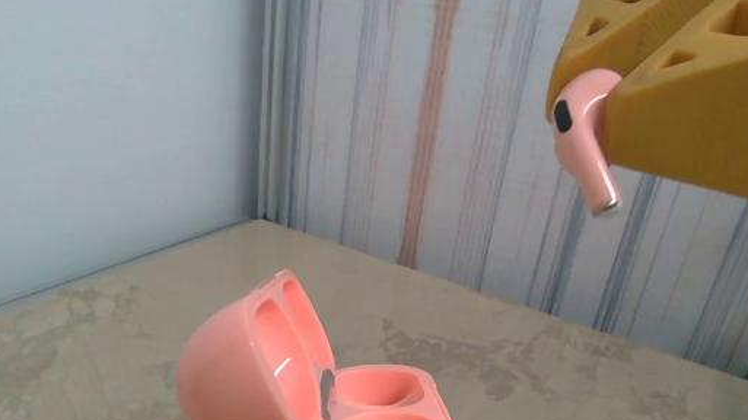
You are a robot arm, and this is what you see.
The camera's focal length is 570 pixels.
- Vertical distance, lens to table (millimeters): 316
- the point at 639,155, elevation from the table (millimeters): 298
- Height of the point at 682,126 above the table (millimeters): 305
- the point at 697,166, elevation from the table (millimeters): 297
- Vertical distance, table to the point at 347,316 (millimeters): 0
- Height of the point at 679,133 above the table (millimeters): 303
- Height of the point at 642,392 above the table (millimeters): 0
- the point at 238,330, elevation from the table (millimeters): 282
